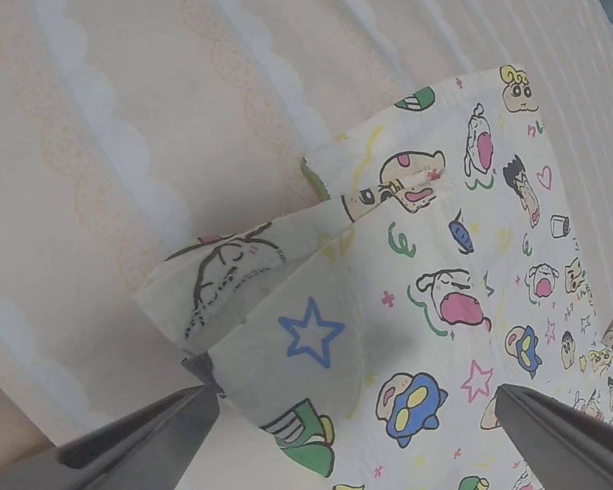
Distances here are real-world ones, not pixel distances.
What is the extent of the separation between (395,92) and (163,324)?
0.544ft

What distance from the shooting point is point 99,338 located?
0.103 m

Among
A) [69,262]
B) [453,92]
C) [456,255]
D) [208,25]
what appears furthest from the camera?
[453,92]

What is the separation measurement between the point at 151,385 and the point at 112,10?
6.23 inches

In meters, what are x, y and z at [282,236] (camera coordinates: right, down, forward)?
(-0.009, -0.003, 0.110)

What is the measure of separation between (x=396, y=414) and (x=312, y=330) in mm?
75

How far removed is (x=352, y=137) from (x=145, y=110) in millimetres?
95

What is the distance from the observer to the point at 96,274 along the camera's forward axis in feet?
0.341

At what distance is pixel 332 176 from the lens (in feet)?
0.468

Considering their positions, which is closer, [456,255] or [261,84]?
[261,84]

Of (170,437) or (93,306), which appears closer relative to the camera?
(170,437)

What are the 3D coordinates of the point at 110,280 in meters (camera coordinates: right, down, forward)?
(-0.073, 0.013, 0.106)

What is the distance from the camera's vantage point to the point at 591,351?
28.1 centimetres

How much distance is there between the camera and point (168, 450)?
0.069 meters

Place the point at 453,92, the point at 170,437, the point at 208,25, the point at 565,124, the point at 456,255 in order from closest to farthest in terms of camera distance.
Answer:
1. the point at 170,437
2. the point at 208,25
3. the point at 456,255
4. the point at 453,92
5. the point at 565,124

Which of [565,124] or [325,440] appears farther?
[565,124]

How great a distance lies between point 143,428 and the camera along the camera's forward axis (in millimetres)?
64

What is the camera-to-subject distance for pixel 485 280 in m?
0.183

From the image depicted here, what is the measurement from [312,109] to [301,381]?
120 mm

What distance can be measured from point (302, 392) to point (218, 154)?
3.85 inches

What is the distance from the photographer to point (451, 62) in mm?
188

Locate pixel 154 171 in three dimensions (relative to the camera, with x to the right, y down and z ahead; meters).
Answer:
(-0.060, -0.028, 0.114)

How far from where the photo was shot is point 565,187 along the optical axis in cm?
25.9
